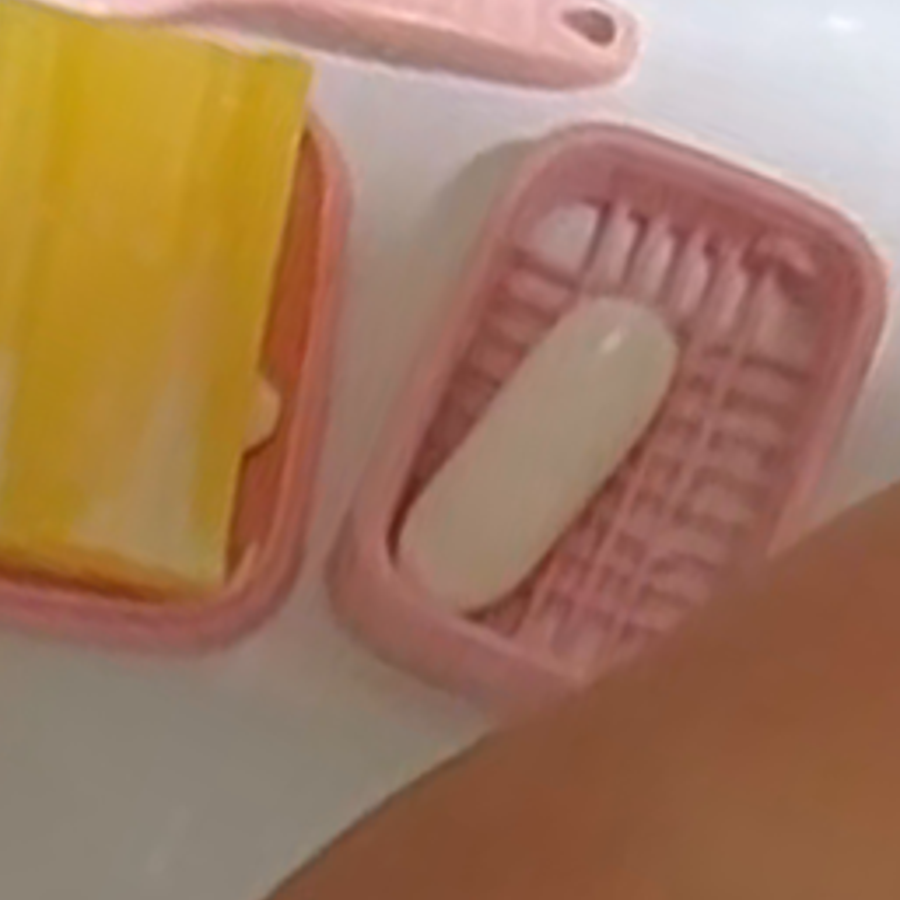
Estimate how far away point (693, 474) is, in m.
0.516
